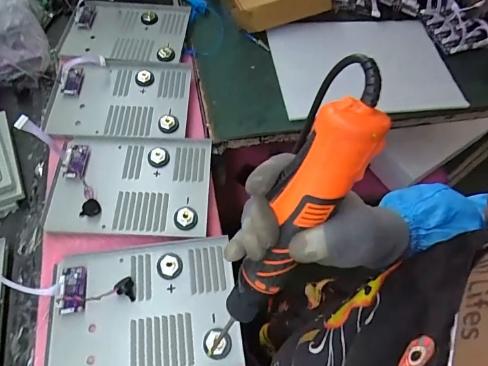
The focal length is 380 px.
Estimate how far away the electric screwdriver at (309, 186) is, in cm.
32.4
